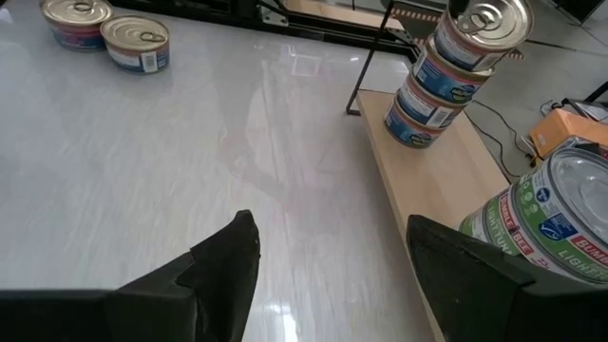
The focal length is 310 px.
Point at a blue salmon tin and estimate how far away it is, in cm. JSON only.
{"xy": [412, 134], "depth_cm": 41.5}
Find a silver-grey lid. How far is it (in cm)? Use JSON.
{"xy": [579, 167], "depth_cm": 20.6}
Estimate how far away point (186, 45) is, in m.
0.51
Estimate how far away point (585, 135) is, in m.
2.12
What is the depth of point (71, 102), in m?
0.38
